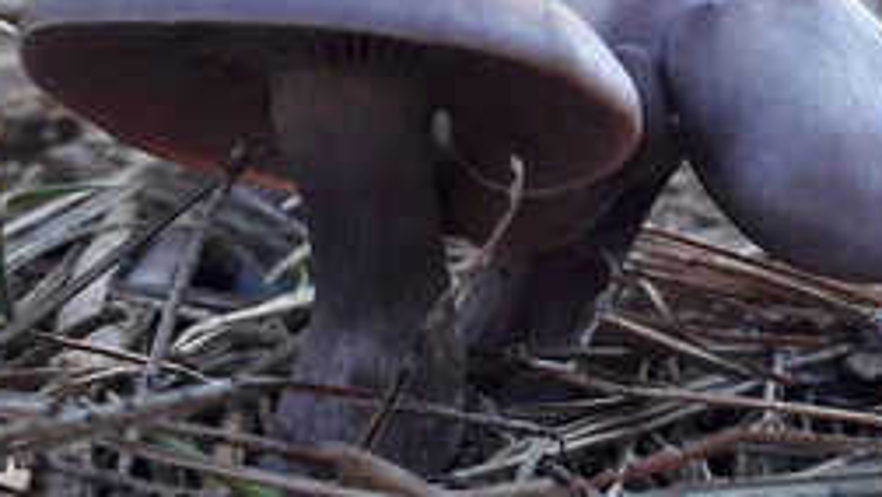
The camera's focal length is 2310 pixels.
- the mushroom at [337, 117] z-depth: 0.276 metres
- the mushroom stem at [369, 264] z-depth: 0.280 metres
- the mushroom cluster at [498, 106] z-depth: 0.283 metres
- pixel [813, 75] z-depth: 0.273 metres
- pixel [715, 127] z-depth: 0.277 metres
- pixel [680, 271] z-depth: 0.335 metres
